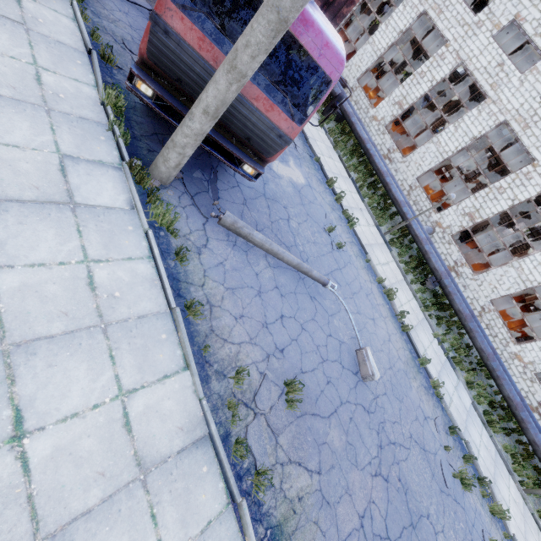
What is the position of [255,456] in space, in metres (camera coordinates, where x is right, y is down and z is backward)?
(-0.24, 3.02, -4.38)

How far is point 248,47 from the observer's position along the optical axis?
3.60 m

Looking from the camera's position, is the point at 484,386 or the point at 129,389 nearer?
the point at 129,389

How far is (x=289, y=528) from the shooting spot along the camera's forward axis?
4309mm

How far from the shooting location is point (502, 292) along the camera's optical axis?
52.4 feet

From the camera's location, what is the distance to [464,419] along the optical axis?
35.1 feet

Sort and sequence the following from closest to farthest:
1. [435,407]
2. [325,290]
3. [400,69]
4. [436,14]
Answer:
[325,290]
[435,407]
[436,14]
[400,69]

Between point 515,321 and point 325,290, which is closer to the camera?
point 325,290

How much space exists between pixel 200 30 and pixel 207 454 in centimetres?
641

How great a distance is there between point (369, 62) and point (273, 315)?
72.8 feet

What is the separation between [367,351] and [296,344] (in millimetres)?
2453

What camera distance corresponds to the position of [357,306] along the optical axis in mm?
8945

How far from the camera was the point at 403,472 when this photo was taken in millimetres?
6789

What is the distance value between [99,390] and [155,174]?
401cm

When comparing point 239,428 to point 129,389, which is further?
point 239,428

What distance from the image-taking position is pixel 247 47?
360 cm

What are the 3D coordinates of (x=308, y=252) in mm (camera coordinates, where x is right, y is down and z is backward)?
(1166, -563, -8383)

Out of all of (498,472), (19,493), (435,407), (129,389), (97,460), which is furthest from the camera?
(498,472)

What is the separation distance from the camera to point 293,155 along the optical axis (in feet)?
35.9

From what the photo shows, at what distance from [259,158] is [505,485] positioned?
595 inches

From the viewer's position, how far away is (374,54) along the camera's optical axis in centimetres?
1936

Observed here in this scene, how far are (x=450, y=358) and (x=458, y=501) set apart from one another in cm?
587

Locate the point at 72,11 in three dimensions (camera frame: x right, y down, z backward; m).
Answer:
(-4.51, -5.90, -6.16)
